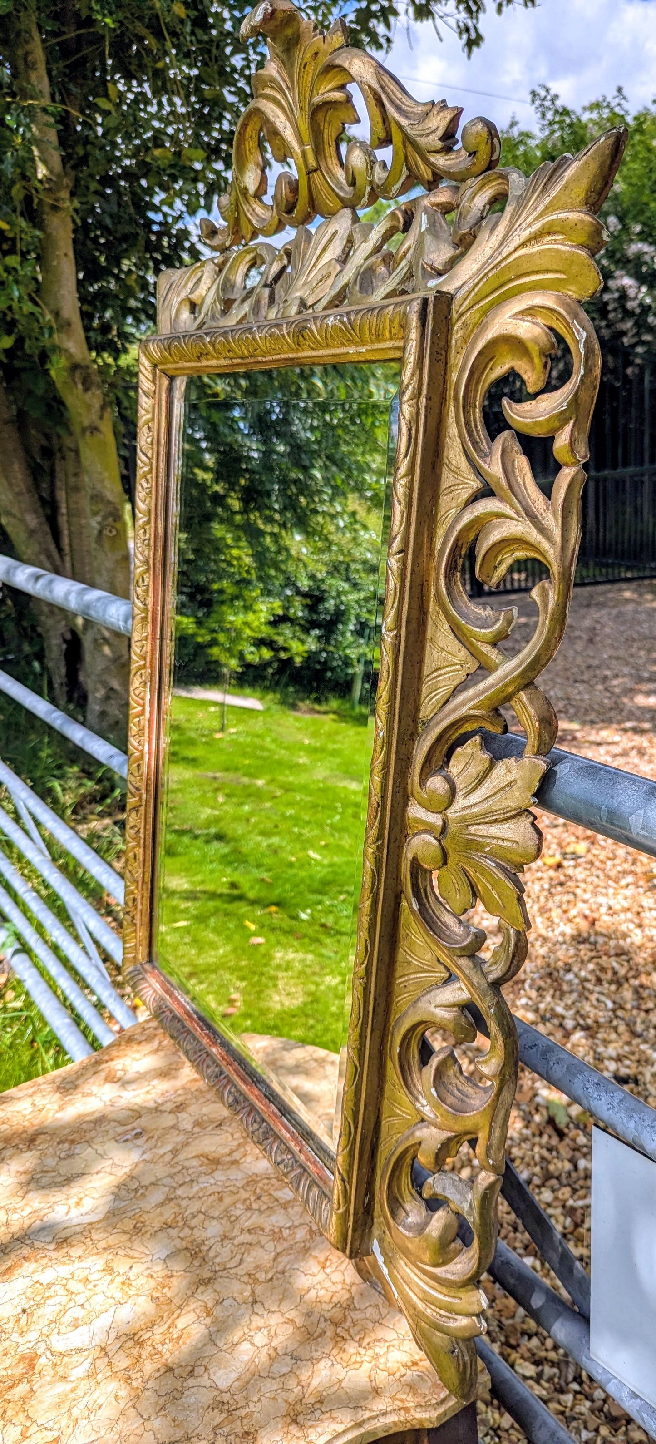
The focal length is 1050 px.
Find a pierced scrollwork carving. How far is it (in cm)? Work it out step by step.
Position in the image: (452, 759)
Edge pixels: (435, 1365), (548, 169)
Size in the image = √((548 - 435)² + (1365 - 169)²) = 1201 px
Actual size ≈ 71.8 cm
Depth = focal length × actual size / size in the image = 1050 × 71.8 / 1201 = 62.8 cm
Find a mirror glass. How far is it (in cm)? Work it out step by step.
Position in the image: (276, 709)
Edge pixels: (288, 368), (288, 1102)
Size in the image = 1102 - 368 = 734 px
Actual size ≈ 58.2 cm
Depth = focal length × actual size / size in the image = 1050 × 58.2 / 734 = 83.3 cm
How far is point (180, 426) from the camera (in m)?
0.935
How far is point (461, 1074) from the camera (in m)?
0.678
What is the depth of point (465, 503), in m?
0.624
